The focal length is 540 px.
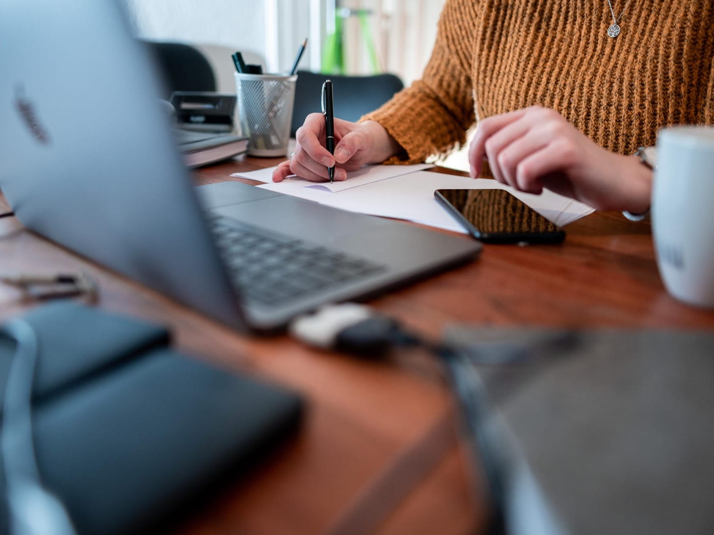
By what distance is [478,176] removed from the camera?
0.67 meters

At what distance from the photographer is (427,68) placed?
1133mm

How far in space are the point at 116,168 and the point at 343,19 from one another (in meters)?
2.47

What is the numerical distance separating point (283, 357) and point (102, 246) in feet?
0.59

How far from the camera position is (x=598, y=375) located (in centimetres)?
27

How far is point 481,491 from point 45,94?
332mm

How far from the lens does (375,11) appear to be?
2579 mm

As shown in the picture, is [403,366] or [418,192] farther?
[418,192]

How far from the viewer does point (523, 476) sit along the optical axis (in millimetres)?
210

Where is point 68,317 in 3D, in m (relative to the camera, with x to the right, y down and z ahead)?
(-0.16, 0.03, 0.31)

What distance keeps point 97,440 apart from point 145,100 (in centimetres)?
15

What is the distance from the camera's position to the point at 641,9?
2.80 ft

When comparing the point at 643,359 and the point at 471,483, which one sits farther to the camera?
the point at 643,359

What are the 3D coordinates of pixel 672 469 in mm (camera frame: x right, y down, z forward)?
(120, 77, 210)

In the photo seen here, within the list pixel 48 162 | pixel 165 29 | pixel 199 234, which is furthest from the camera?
pixel 165 29

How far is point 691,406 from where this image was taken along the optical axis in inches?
9.9

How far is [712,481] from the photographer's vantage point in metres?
0.21

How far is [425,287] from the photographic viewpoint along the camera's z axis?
1.35ft

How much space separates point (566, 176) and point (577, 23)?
498mm

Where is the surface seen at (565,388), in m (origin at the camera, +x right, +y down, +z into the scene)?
(0.10, 0.06, 0.26)

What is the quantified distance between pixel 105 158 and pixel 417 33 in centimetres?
256

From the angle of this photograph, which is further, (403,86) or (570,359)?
(403,86)

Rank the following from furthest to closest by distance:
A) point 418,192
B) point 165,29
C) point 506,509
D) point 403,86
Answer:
point 165,29 → point 403,86 → point 418,192 → point 506,509
